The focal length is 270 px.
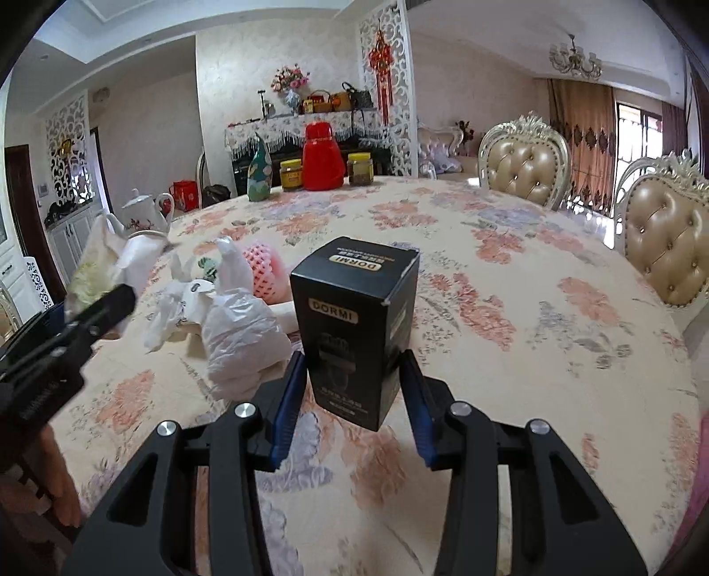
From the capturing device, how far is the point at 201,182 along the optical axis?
93.63 inches

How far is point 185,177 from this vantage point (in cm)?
259.6

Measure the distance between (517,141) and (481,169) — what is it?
0.894 feet

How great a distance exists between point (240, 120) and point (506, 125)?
238.6 centimetres

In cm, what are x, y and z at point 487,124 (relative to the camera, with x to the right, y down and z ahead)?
(208.7, -262.4, 334.6)

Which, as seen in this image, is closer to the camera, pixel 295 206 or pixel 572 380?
pixel 572 380

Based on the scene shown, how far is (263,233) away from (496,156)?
122.7 centimetres

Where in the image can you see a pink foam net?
(266, 270)

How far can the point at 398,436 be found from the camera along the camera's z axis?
0.17 meters

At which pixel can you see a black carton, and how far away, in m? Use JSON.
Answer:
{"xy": [355, 328], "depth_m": 0.092}

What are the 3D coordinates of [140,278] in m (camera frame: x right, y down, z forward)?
(-0.140, -0.008, 0.138)

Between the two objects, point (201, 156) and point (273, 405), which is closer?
point (273, 405)

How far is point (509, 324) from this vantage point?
0.25m

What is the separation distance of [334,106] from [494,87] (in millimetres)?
3006

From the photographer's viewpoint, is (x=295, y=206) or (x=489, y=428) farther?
(x=295, y=206)

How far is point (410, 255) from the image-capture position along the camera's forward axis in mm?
100

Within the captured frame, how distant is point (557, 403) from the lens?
6.43 inches

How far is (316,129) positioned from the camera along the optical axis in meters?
0.78

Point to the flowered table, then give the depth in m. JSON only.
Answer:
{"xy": [510, 275], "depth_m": 0.339}

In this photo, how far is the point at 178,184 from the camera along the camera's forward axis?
2.30 metres
